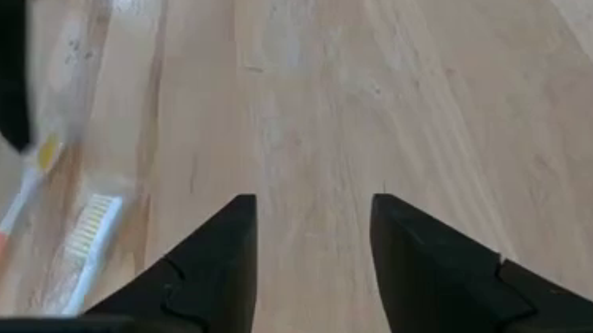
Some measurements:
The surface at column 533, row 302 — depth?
Approximately 6.6 cm.
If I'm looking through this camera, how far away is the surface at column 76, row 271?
Approximately 22.5 cm.
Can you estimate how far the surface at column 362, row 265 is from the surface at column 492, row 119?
Approximately 7.0 cm.
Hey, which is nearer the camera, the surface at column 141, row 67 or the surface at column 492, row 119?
The surface at column 492, row 119.
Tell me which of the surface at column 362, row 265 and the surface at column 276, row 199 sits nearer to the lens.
The surface at column 362, row 265.
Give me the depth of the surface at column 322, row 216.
Approximately 19.5 cm.
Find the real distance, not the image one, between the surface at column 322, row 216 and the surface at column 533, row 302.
Approximately 13.1 cm.
